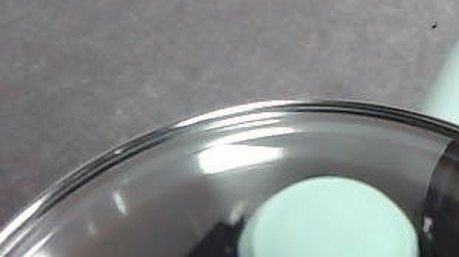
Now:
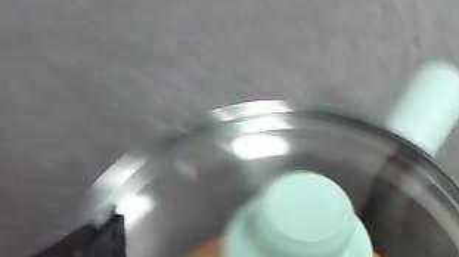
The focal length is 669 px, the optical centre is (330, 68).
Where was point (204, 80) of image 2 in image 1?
[181, 86]
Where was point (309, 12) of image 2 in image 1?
[304, 2]
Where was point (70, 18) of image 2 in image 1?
[17, 26]
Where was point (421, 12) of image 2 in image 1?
out of view
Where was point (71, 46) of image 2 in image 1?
[17, 58]
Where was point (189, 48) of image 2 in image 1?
[162, 50]
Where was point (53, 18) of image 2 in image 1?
out of view
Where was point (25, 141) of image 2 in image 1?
out of view
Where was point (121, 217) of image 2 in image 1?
on the gripper
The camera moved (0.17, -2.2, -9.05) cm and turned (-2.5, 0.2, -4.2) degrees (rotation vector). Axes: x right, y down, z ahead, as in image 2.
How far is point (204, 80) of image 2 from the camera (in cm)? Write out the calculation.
In image 1: (181, 86)
Lens distortion: small
Corrected for the turn = (181, 86) rotated by (2.5, -0.2, 4.2) degrees = (179, 46)
Shift in y = 46 - 80 = -34 px
Pixels from centre = 46 - 68 = -22 px
Depth = (focal length * move down - pixels from centre * move ahead) / shift = (669 * (-2.2) - (-22) * (-9.05)) / (-34) = (-1471.8 - 199.1) / (-34) = -1670.9 / (-34) = 49.1 cm
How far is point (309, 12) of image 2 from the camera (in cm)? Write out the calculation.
In image 1: (304, 2)
Lens distortion: small
Corrected for the turn = (304, 2) rotated by (2.5, -0.2, 4.2) degrees = (308, -29)
Shift in y = -29 - 12 = -41 px
Pixels from centre = -29 - 68 = -97 px
Depth = (focal length * move down - pixels from centre * move ahead) / shift = (669 * (-2.2) - (-97) * (-9.05)) / (-41) = (-1471.8 - 877.85) / (-41) = -2349.65 / (-41) = 57.3 cm
